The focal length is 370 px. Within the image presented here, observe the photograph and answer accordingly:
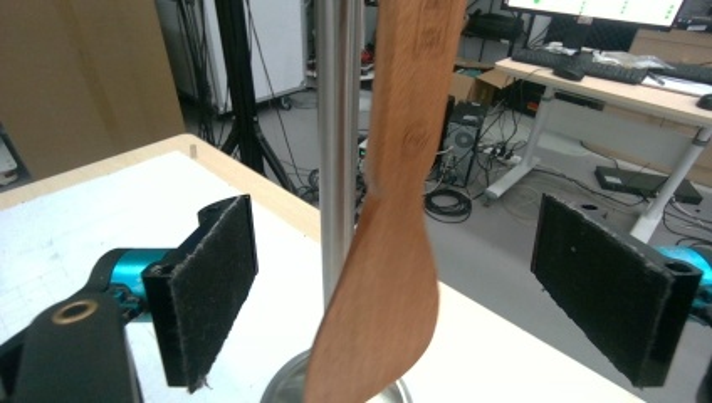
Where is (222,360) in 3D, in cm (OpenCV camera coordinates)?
(-14.1, 16.9, 38.4)

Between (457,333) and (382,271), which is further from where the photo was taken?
(457,333)

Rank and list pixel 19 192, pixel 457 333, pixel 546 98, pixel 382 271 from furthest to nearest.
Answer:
pixel 546 98, pixel 19 192, pixel 457 333, pixel 382 271

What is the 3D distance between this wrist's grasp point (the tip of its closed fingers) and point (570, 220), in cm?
5.0

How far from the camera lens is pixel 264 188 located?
66.0 cm

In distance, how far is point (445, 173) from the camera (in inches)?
71.98

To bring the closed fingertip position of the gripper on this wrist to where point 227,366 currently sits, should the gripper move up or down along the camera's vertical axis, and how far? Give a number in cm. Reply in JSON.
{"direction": "down", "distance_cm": 16.7}

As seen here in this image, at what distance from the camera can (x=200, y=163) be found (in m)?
0.738

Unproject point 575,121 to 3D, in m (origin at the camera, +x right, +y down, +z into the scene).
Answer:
(1.022, -0.369, 1.690)

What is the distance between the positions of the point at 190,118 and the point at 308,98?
94.0 cm

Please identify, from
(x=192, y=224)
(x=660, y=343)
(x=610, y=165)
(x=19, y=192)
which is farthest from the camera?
(x=610, y=165)

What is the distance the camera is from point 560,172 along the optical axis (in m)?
2.035

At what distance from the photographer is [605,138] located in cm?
163.1

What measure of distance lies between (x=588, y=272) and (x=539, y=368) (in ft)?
1.245

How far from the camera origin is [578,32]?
152.0 centimetres

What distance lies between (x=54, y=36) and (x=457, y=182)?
6.366 feet

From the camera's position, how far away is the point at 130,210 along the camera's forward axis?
589 millimetres

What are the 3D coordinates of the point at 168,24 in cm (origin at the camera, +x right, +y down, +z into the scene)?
(-112.1, -105.9, 217.2)

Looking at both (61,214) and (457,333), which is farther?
(61,214)

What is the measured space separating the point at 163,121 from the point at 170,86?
0.651 ft

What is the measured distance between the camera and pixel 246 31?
4.750 ft

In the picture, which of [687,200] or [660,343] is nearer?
[660,343]

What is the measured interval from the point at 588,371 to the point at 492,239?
47.53 inches

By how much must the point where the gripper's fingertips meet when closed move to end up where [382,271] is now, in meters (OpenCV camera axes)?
(0.001, 0.020, 0.025)

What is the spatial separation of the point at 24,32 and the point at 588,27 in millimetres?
2323

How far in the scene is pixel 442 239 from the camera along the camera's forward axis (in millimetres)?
1546

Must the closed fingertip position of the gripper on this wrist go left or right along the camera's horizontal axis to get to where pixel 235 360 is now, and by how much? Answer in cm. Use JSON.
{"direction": "left", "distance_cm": 13.6}
